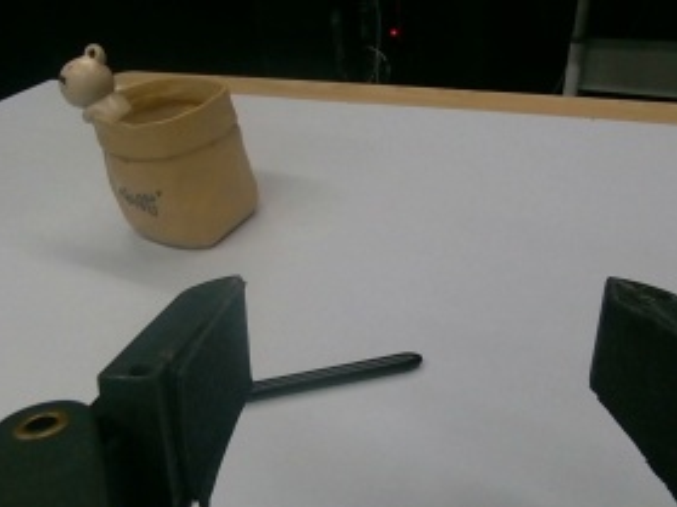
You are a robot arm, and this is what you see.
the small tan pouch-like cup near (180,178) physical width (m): 0.08
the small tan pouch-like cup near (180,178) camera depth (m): 0.28
